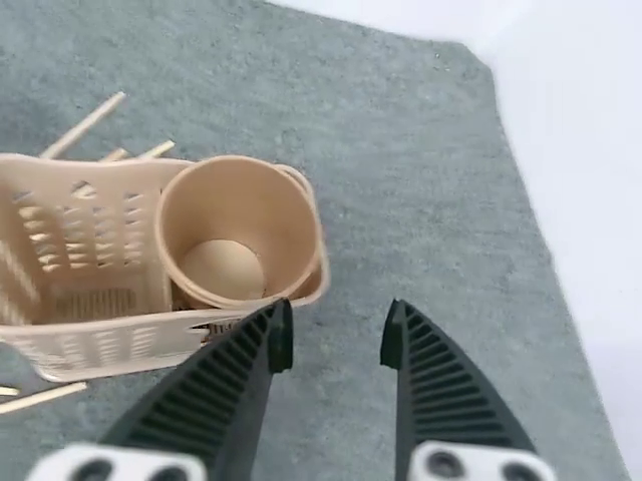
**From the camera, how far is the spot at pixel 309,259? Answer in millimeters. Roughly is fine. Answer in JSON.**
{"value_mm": 209}

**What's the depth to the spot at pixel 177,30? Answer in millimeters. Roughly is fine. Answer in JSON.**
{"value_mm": 439}

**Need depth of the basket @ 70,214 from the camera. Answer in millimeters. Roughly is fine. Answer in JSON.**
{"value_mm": 234}

